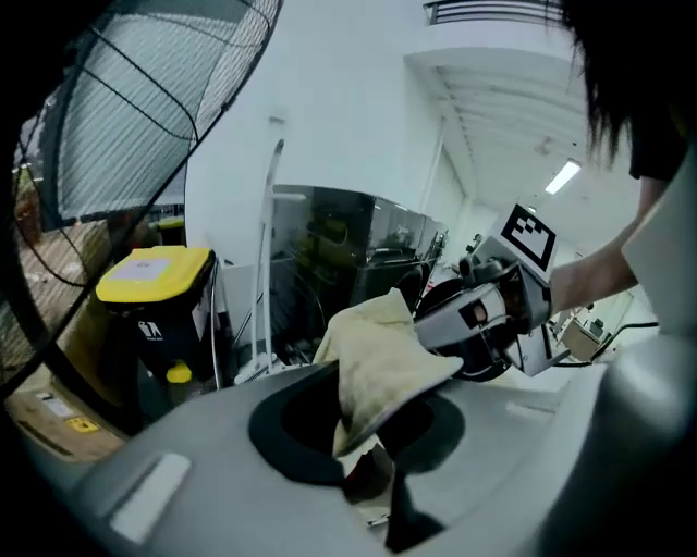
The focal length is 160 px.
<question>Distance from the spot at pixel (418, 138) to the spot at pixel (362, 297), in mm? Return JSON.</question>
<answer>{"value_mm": 1935}</answer>
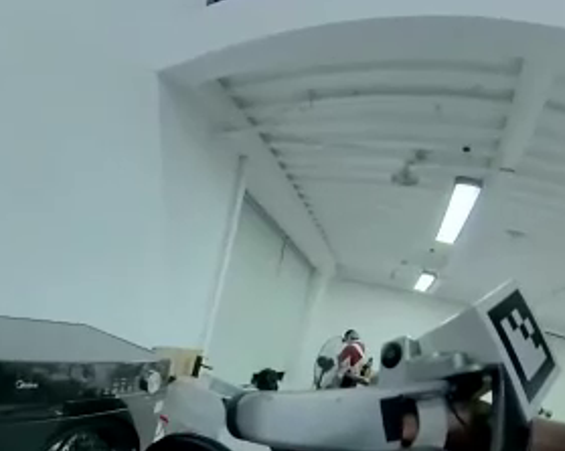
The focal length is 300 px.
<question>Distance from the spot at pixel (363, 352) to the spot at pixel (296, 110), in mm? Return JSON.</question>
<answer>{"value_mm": 3491}</answer>
